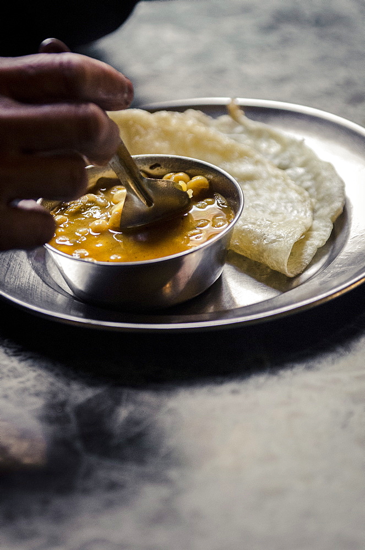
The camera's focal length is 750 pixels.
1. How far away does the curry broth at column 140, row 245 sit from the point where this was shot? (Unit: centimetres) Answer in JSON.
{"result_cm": 38.5}
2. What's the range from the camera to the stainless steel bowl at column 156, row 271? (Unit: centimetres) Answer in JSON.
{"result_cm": 35.9}
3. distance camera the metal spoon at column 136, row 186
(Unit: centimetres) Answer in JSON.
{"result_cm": 38.3}
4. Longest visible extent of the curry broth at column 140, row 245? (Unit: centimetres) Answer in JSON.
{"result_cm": 9.4}
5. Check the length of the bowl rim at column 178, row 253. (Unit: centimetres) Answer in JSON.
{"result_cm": 9.2}
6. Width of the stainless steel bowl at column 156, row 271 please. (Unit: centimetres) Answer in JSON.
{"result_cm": 9.4}
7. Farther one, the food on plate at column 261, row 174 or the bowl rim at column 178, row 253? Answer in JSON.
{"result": "food on plate"}
